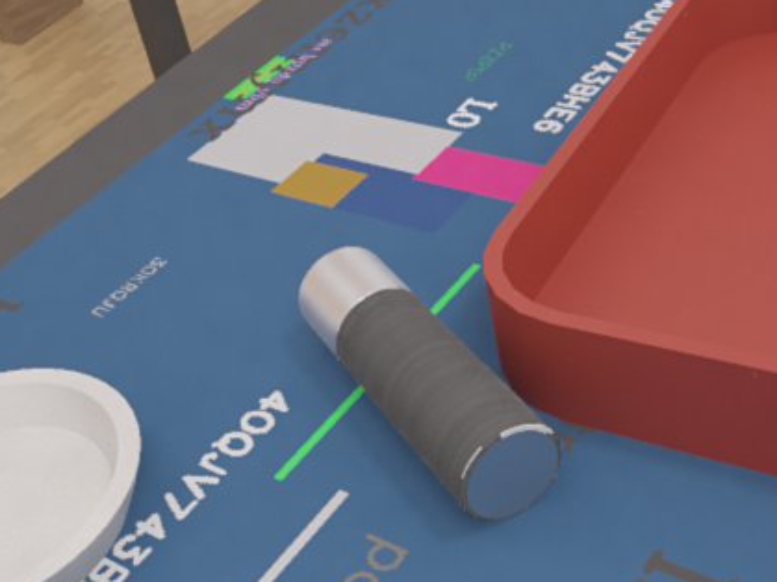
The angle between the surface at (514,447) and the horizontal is 90°.
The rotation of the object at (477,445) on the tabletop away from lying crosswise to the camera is 62°.
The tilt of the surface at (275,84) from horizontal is 0°.
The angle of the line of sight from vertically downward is 53°.
